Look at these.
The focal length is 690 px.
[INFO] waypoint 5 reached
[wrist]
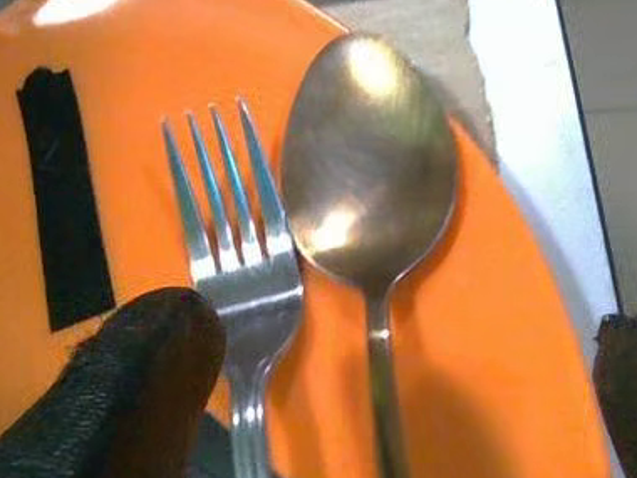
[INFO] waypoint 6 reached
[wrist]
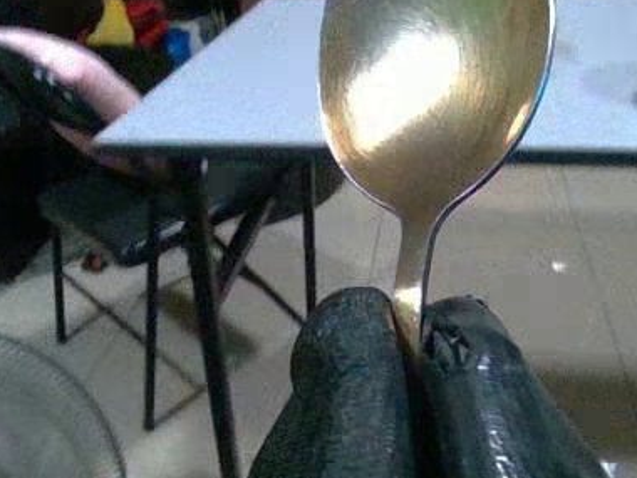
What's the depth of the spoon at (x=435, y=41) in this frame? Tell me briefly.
Around 11.4 centimeters.
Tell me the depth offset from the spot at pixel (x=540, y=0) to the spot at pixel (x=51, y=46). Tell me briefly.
My estimate is 97.2 centimeters.
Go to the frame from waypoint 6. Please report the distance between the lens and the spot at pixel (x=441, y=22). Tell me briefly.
11.3 centimeters.
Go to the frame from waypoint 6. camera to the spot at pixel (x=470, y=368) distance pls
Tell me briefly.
7.0 centimeters.
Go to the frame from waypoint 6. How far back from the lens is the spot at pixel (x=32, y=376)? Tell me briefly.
Depth: 80.1 centimeters.
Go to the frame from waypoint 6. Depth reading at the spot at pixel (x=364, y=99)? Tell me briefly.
Approximately 11.8 centimeters.
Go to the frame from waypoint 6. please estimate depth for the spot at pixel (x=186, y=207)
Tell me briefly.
71.8 centimeters from the camera.
